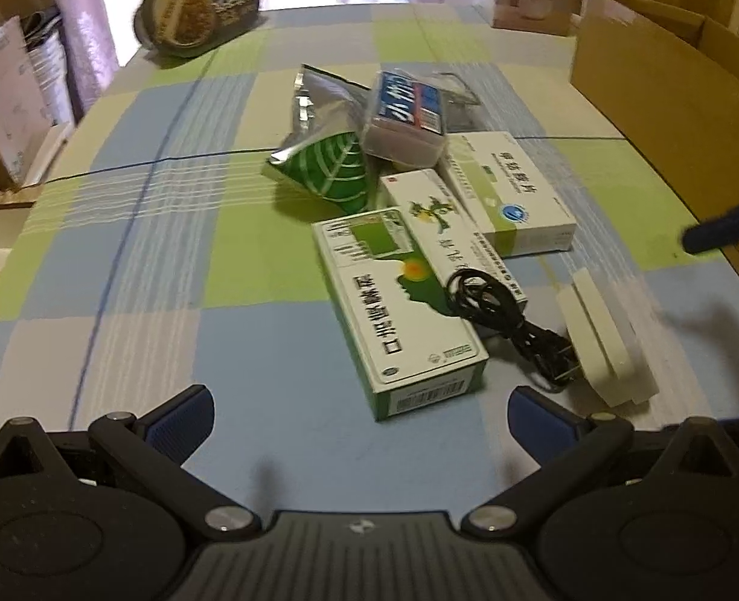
- pixel <477, 345> distance to camera: 0.218 m
- pixel <417, 453> observed depth: 0.211 m
- more distant of pixel <362, 475> / pixel <253, 49>: Pixel <253, 49>
- pixel <90, 323> z distance from camera: 0.254 m
- d(pixel <477, 345>, pixel <362, 475>): 0.084 m
- depth difference (pixel <395, 86> farther than pixel <454, 433>): 0.097 m
- distance pixel <395, 86> to pixel <454, 433>: 0.249 m
